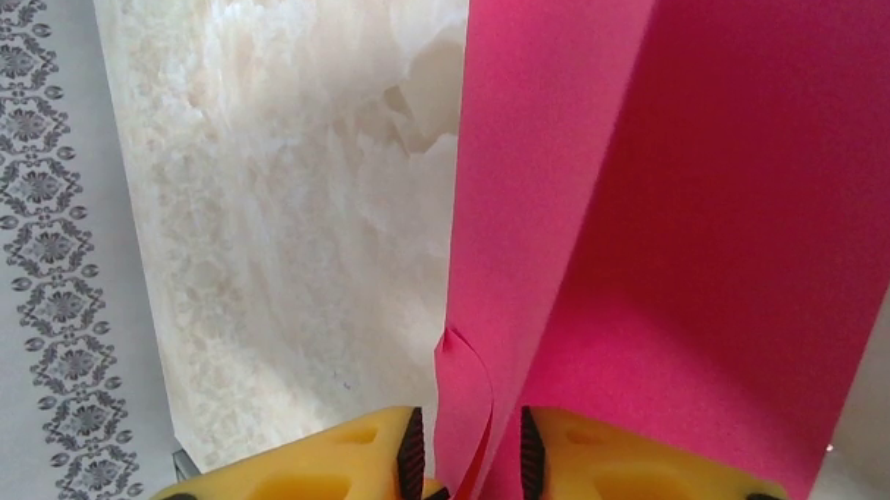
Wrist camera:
Question: Tell me the along-axis distance from the gripper's tips to the paper at pixel (733, 225). [centimetres]
Answer: ~1.0 cm

Question: Would you say the end effector should go up or down, in its camera view, to point directly at the paper at pixel (733, 225)?
Answer: up

Question: How big is the sideways gap from the hand to the paper at pixel (733, 225), and which way in centimetres?
Answer: right 4.0 cm

